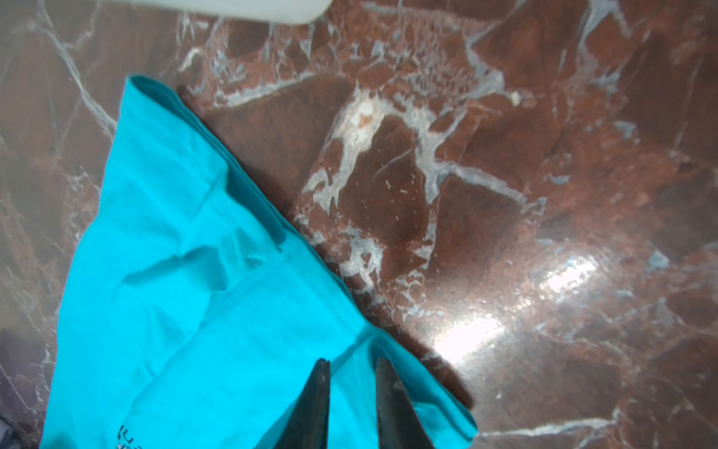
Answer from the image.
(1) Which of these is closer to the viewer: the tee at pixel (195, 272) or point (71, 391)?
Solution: The tee at pixel (195, 272) is closer to the camera.
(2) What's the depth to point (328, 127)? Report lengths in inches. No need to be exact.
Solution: 4 in.
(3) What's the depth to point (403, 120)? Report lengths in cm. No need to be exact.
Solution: I'd say 10 cm.
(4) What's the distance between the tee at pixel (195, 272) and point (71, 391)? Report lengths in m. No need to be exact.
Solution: 0.25 m or so.
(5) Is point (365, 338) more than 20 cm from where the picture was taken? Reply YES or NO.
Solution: NO.
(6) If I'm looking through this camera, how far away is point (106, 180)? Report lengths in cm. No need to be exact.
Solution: 15 cm from the camera.
